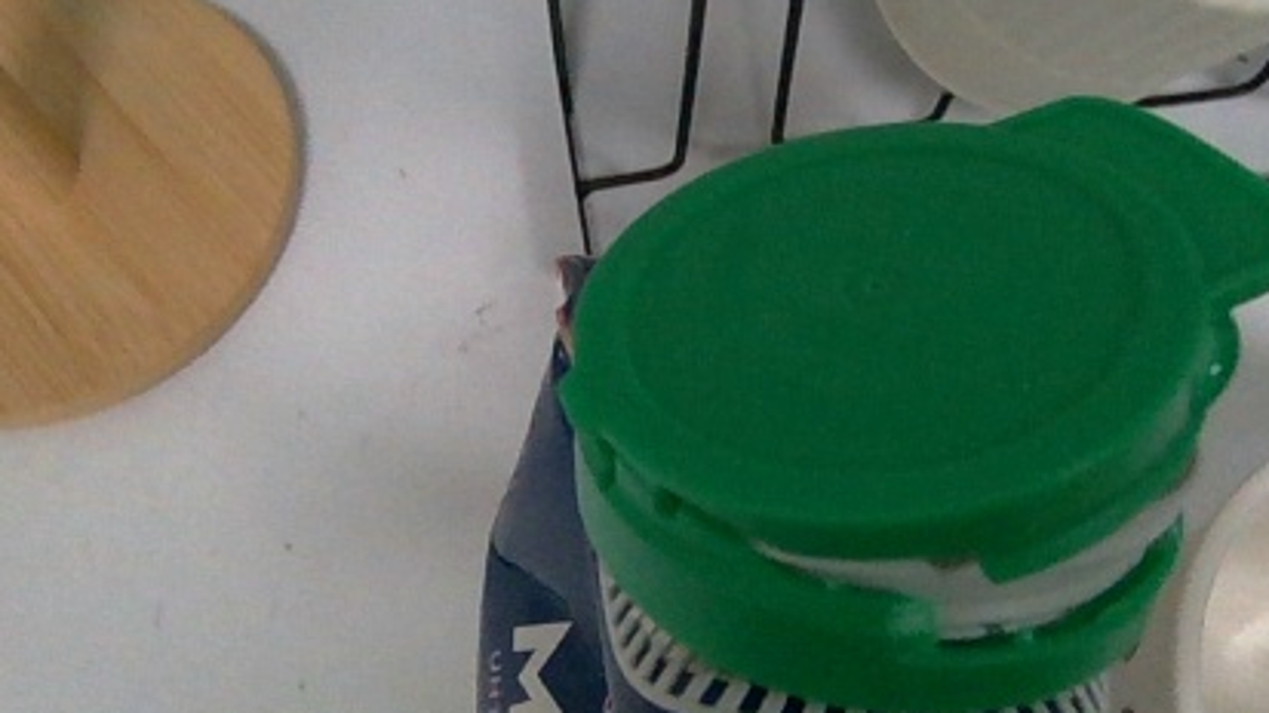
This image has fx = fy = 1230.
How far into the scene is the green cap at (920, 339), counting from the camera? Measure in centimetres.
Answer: 6
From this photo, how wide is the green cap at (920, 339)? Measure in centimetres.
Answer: 3
